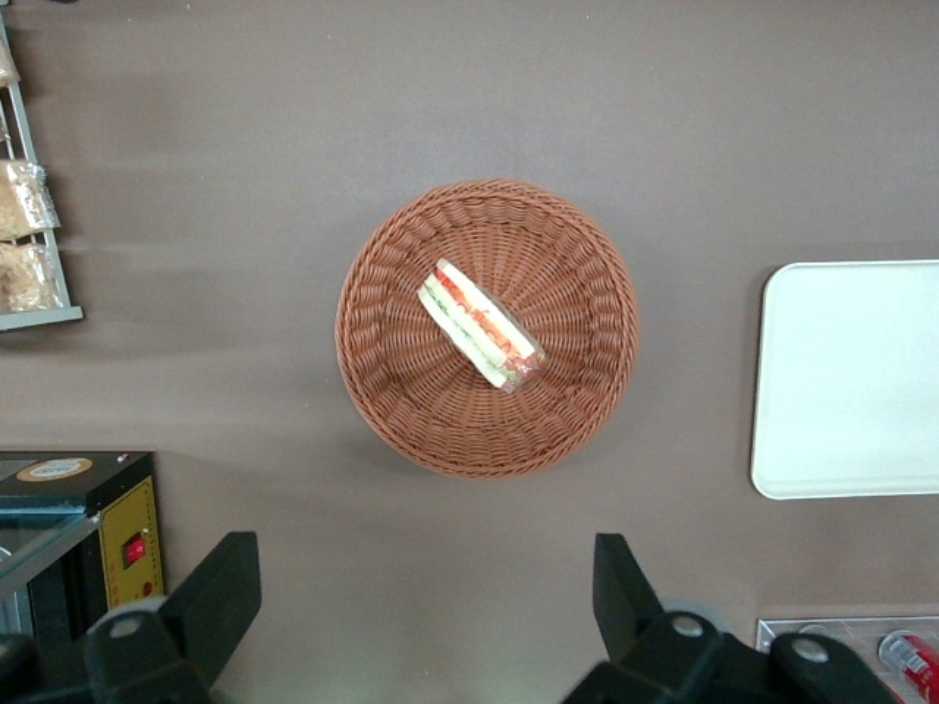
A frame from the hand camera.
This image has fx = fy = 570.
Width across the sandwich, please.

Just about 0.052 m.

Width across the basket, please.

Just about 0.290 m.

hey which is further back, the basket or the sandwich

That would be the basket.

